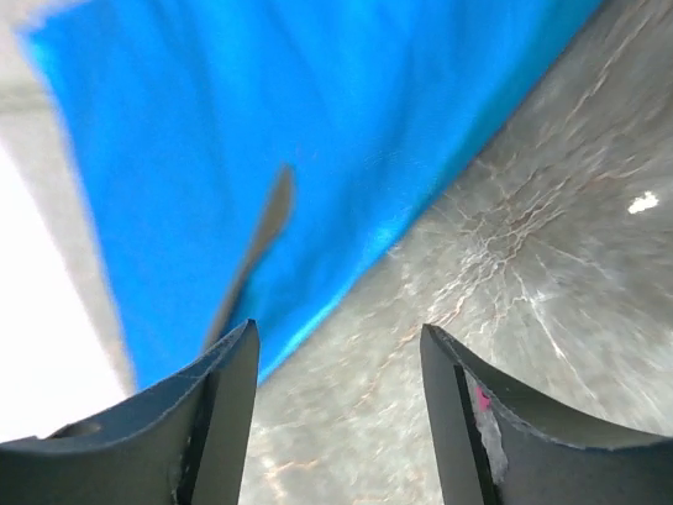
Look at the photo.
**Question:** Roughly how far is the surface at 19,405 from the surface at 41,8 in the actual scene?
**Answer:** It comes to 18 inches.

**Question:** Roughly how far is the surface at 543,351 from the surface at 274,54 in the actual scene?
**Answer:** It comes to 6 inches.

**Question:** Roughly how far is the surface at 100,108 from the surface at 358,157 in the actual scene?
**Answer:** It comes to 10 inches.

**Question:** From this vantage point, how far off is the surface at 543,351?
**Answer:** Maybe 7 inches.

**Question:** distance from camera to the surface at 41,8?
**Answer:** The depth is 15 inches.

